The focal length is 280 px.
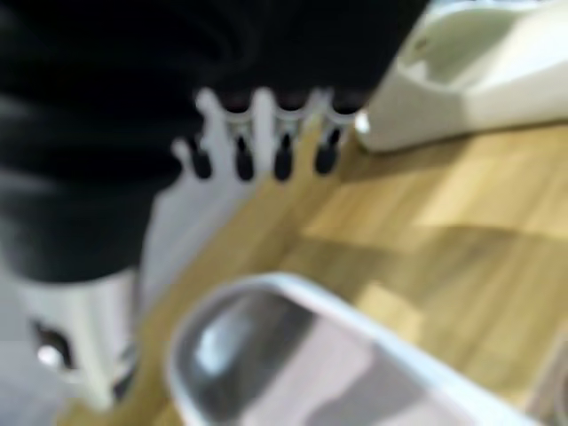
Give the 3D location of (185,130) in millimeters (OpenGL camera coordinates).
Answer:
(-21, 24, -70)

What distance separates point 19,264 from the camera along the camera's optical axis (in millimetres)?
73

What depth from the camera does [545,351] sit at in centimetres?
10.1

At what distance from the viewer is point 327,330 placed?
141 millimetres

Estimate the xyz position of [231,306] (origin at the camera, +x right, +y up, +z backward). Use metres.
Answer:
(-0.021, -0.044, -0.153)

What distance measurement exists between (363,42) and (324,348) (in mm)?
126

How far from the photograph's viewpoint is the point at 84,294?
82 millimetres

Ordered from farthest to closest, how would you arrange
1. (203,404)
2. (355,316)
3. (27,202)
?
(203,404) > (355,316) > (27,202)

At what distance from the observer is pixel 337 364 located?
129 mm

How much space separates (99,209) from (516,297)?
15.8 cm

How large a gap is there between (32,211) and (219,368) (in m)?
0.122

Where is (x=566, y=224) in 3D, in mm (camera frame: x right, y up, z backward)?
(131, 1, -123)

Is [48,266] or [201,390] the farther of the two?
[201,390]

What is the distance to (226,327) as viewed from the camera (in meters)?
0.155

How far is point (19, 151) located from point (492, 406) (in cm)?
12.0

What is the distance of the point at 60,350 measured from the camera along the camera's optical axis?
0.097 m

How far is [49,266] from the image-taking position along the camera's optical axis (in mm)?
73

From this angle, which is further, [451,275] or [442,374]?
[451,275]

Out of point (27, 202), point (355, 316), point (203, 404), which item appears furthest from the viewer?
point (203, 404)

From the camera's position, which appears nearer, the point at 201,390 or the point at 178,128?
the point at 178,128

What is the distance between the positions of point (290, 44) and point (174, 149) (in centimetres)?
3.9

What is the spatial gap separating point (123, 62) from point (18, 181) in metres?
0.034

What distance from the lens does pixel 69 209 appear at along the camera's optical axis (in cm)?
6.3
